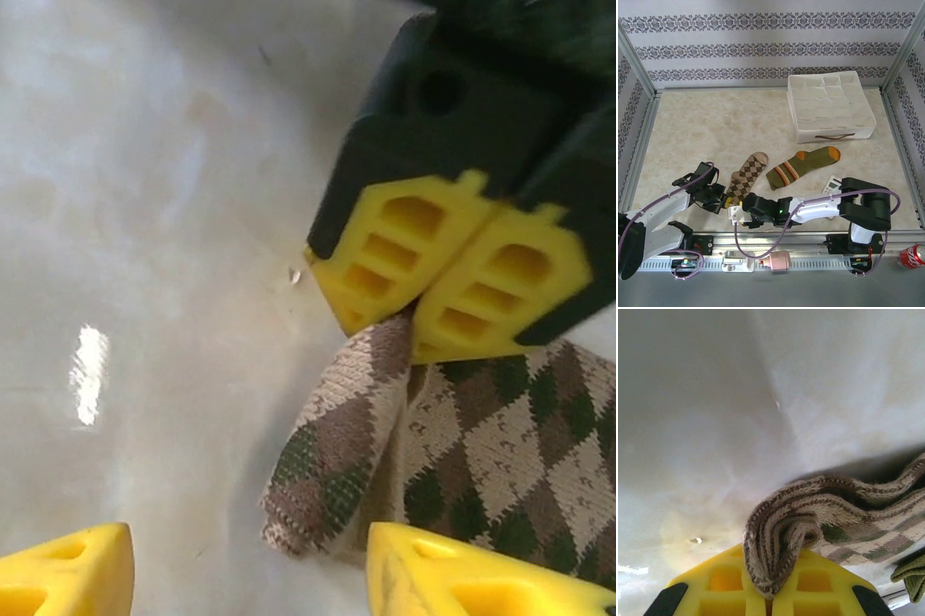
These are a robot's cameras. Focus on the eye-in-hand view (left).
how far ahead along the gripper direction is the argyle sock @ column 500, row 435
5.3 cm
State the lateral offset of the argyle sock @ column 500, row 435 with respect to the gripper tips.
6.7 cm right
